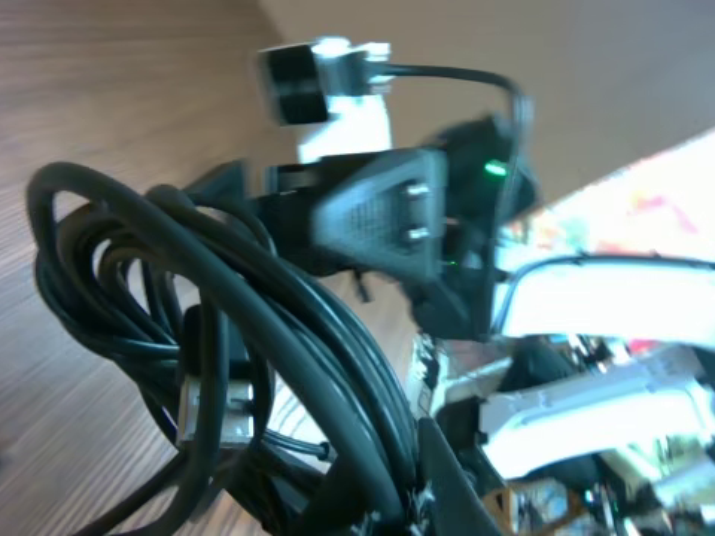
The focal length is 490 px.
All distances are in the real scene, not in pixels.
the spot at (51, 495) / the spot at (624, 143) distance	85.3 cm
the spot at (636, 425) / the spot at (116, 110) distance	53.1 cm
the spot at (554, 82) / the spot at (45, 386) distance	76.6 cm
